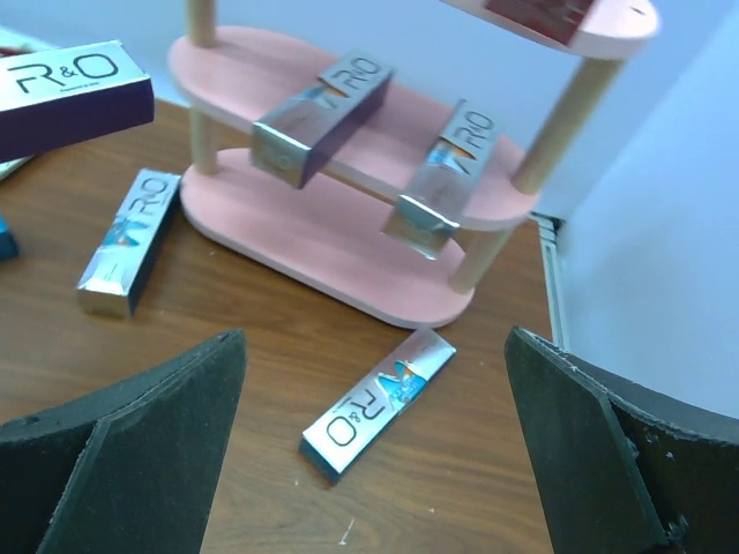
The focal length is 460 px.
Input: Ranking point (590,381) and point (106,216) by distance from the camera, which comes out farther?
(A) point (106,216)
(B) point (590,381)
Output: A
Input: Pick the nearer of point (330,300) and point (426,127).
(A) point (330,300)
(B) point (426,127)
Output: B
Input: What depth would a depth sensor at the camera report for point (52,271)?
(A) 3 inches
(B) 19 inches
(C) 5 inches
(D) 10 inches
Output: B
